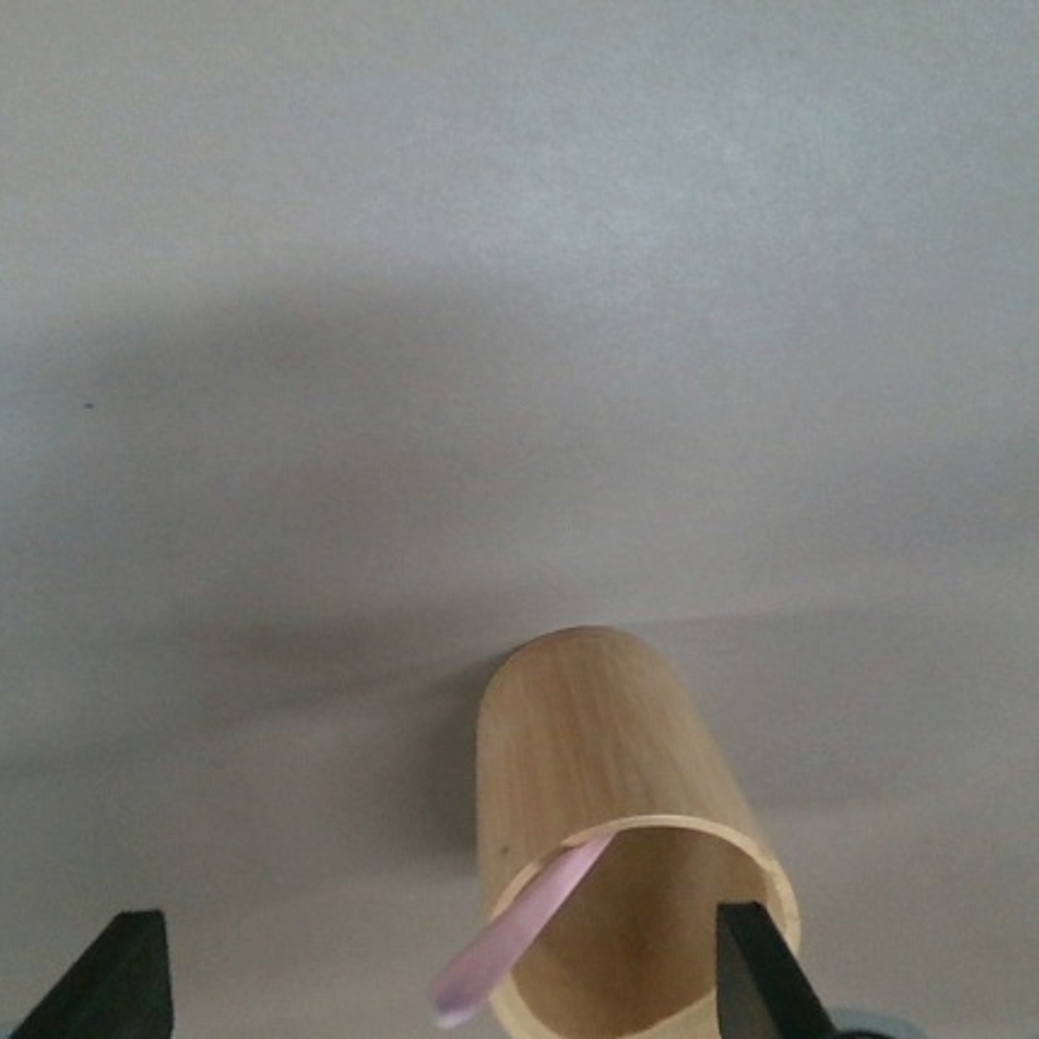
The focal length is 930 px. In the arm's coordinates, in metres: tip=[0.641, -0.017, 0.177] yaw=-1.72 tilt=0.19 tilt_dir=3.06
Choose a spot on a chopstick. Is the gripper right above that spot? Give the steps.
Chopstick: at (508, 936)
Where the gripper would land: (466, 601)
Offset right in the picture ≈ 0.012 m
Offset up in the picture ≈ -0.026 m
Picture right, in the arm's axes = (cos(yaw), sin(yaw)) = (cos(-1.72), sin(-1.72)) = (-0.149, -0.989)
Picture up, in the arm's axes = (-sin(yaw), cos(yaw)) = (0.989, -0.149)
Move = offset right × picture right + offset up × picture up = 0.012 × (-0.149, -0.989) + (-0.026) × (0.989, -0.149) = (-0.028, -0.008) m
New position = tip + move = (0.641, -0.017) + (-0.028, -0.008) = (0.613, -0.025) m
Distance to move = √((-0.028)² + (-0.008)²) = 0.029 m
Lined up (within 0.02 m)? 0.029 ≥ 0.02, so no
